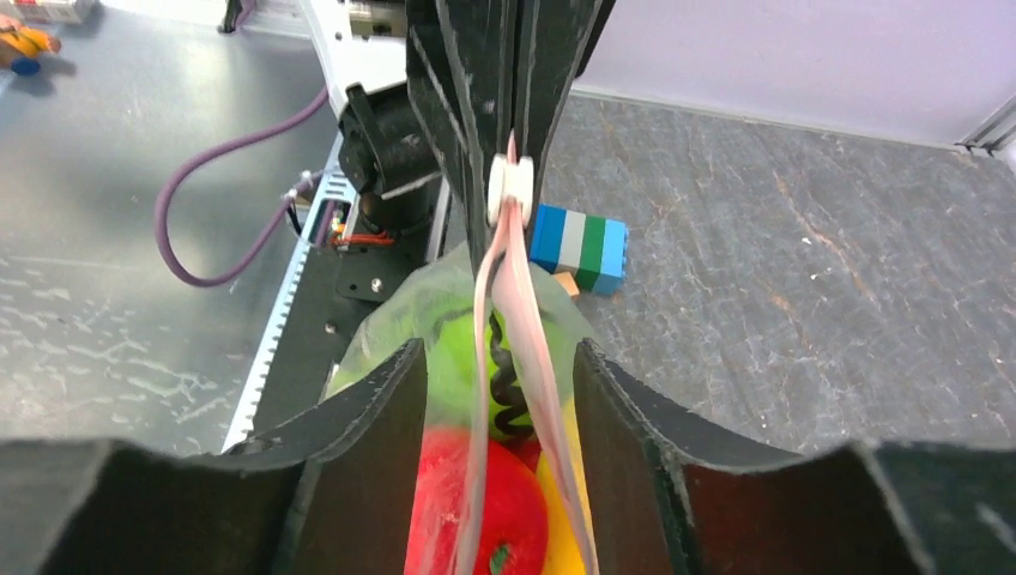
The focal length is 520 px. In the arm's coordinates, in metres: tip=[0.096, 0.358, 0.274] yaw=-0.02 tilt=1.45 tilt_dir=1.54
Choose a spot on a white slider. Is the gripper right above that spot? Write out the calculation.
White slider: pixel (513, 176)
Going straight down, the gripper lands at: (456, 508)
Error right in the image: about -0.002 m
Error up in the image: about 0.028 m
Image right, in the arm's axes = (cos(yaw), sin(yaw)) = (cos(-0.02), sin(-0.02)) = (1.000, -0.020)
Image up, in the arm's axes = (-sin(yaw), cos(yaw)) = (0.020, 1.000)
Move = error right * image right + error up * image up = -0.002 * (1.000, -0.020) + 0.028 * (0.020, 1.000) = (-0.001, 0.028) m
Goal = tip + move = (0.096, 0.358) + (-0.001, 0.028) = (0.095, 0.386) m
Distance to move = sqrt((-0.001)^2 + 0.028^2) = 0.028 m
Lined up (within 0.02 m)? 0.028 >= 0.02, so no
